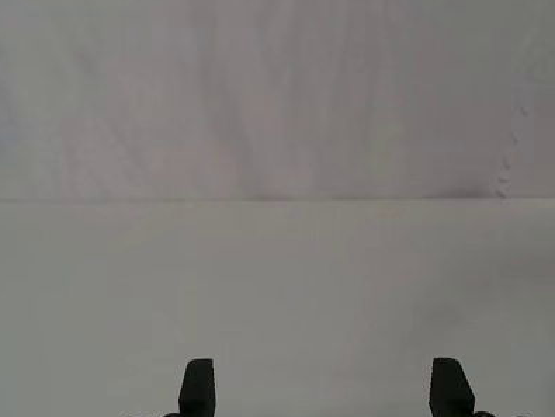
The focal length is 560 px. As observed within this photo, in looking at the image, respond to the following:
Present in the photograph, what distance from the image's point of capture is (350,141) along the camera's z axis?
0.58 metres

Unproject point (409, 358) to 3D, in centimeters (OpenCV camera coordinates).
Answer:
(9.0, 10.3, 38.3)

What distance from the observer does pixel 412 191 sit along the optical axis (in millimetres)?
610

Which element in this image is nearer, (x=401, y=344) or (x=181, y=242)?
(x=401, y=344)

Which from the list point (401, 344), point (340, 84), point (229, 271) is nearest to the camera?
point (401, 344)

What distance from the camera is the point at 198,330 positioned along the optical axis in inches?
16.08

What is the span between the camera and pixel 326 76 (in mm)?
546

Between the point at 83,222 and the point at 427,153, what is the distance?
1.180 feet

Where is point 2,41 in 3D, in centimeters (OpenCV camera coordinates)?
(-25.3, -15.4, 51.0)

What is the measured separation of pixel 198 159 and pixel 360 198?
0.590ft

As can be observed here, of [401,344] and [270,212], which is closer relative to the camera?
[401,344]

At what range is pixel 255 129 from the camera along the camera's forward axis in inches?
22.36

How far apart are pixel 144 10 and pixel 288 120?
0.566 feet

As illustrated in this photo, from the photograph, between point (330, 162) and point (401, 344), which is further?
point (330, 162)

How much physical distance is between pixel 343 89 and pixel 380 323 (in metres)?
0.25

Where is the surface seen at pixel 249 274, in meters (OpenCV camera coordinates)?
(-0.024, 0.055, 0.475)

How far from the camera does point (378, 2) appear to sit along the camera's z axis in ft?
1.68

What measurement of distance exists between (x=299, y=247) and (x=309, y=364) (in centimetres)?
15.7

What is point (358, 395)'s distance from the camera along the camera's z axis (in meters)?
0.35

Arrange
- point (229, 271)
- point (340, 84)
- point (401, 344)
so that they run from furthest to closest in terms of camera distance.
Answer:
point (340, 84), point (229, 271), point (401, 344)

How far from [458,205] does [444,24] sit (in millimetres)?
192

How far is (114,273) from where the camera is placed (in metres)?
0.47

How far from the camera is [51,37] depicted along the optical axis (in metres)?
0.51
